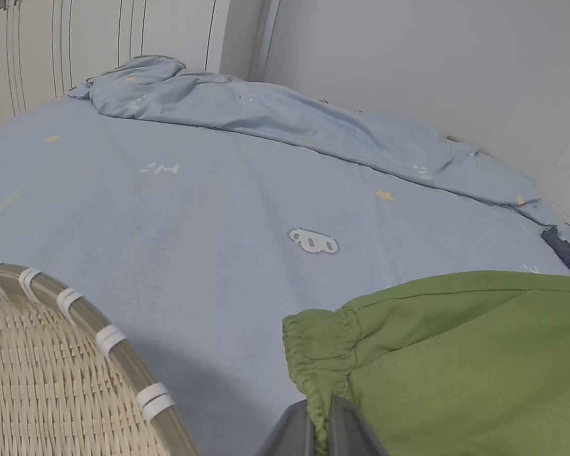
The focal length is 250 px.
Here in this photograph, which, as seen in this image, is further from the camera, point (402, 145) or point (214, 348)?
point (402, 145)

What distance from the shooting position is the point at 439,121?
1.32 metres

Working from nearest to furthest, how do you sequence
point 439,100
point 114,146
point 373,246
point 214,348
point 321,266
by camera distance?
point 214,348
point 321,266
point 373,246
point 114,146
point 439,100

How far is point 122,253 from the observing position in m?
0.20

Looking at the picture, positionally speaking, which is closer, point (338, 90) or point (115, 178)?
point (115, 178)

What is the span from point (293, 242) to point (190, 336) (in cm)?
13.1

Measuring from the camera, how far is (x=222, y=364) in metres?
0.14

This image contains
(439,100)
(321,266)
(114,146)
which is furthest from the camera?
(439,100)

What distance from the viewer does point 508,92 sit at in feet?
3.66

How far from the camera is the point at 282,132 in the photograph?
487 mm

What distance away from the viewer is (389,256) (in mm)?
258

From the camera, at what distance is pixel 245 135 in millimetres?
473

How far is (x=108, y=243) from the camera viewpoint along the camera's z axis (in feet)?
0.67

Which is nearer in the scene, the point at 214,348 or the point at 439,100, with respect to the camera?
the point at 214,348

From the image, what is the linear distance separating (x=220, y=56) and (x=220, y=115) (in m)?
0.59

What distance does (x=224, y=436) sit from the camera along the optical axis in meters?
0.11

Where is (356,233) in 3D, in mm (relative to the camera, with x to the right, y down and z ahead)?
(80, 5, 280)

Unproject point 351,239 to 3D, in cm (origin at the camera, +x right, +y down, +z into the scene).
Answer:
(7.2, 1.1, 27.0)

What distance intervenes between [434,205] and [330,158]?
205 mm

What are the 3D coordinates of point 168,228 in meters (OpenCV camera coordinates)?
(-0.109, -0.003, 0.232)

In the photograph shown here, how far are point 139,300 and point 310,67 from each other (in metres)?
1.47

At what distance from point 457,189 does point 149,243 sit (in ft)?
1.89

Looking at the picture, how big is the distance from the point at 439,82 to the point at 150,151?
151.1cm
